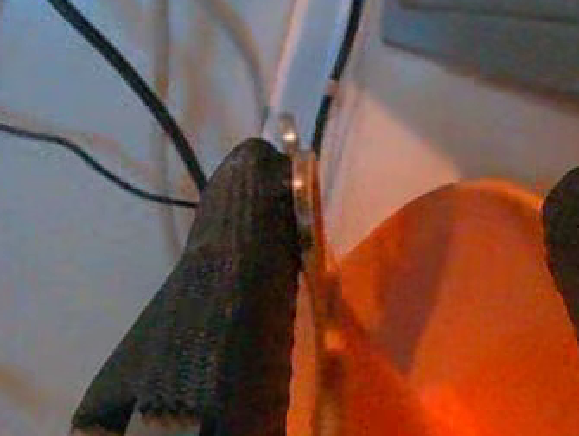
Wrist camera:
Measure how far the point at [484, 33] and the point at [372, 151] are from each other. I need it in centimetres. 10.8cm
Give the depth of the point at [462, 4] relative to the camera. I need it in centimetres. 26.2cm
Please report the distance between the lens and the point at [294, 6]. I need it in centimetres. 40.6cm
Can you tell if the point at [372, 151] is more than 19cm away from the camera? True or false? True
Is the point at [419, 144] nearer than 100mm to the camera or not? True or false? False
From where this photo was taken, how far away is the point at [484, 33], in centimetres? 23.5cm
